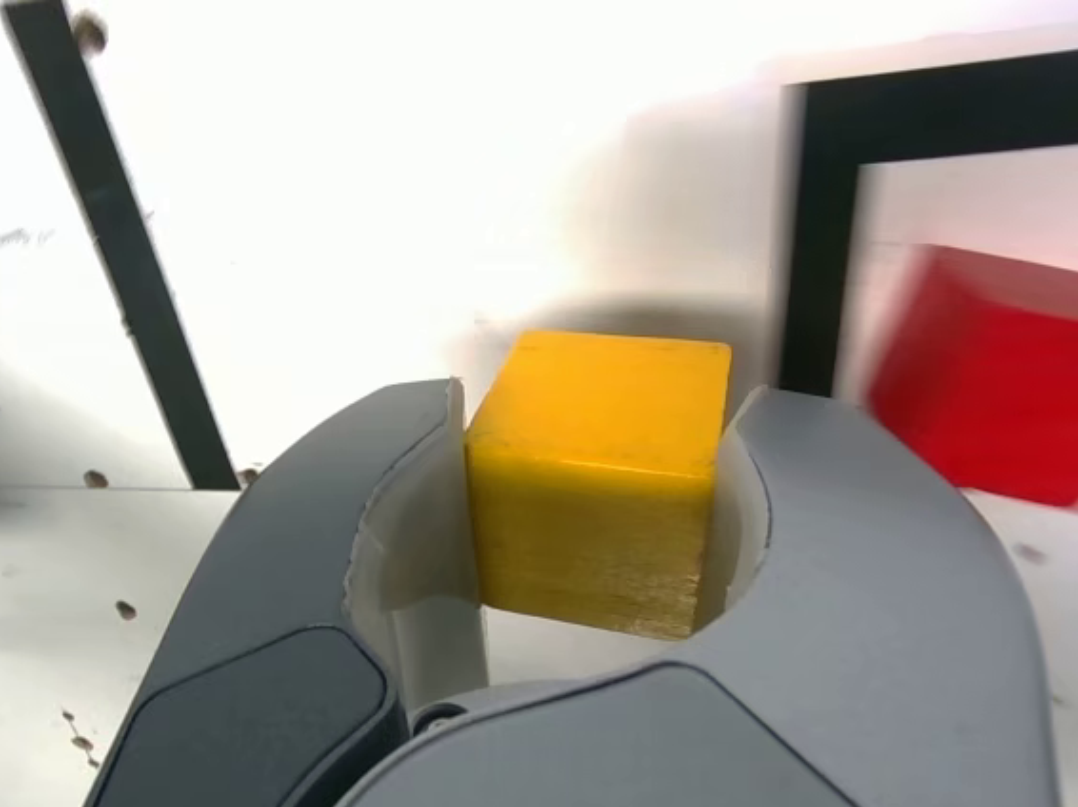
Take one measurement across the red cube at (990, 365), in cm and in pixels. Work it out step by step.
Real size ≈ 5.2 cm
Edges: (967, 486), (1012, 260)
Size in the image = √((1012 - 967)² + (486 - 260)²) = 230 px
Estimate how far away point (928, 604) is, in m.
0.066
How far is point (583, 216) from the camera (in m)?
0.185
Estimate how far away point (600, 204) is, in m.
0.183
